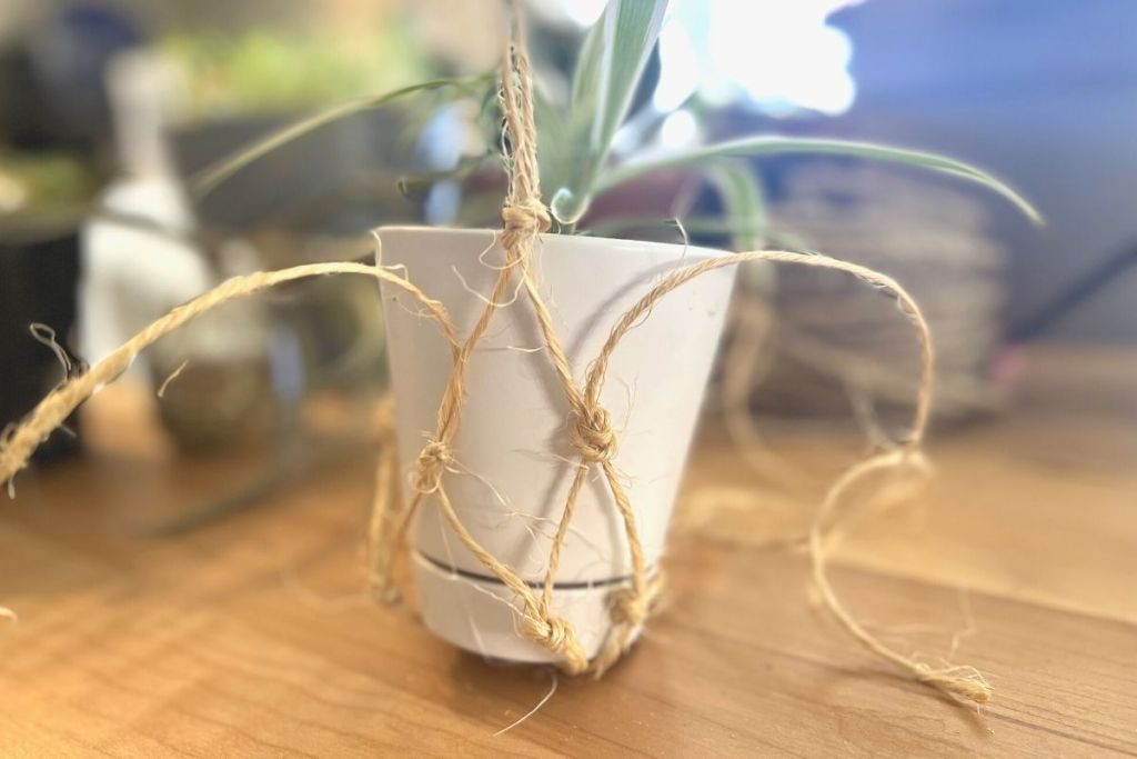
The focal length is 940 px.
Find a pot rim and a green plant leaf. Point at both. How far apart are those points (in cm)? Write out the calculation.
Pot rim: at (563, 238), depth: about 25.5 cm
Green plant leaf: at (814, 149), depth: about 28.6 cm
Gap across the image: about 8.3 cm
Depth gap = 28.6 - 25.5 = 3.1 cm
Distance = sqrt(gap across the image^2 + depth gap^2) = sqrt(8.3^2 + 3.1^2) = 8.9 cm
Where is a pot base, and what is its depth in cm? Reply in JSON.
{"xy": [499, 618], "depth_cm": 28.5}
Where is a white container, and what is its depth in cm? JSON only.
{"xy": [535, 419], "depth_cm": 26.8}
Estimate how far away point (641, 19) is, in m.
0.265
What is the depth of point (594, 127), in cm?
28.9
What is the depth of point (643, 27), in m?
0.266
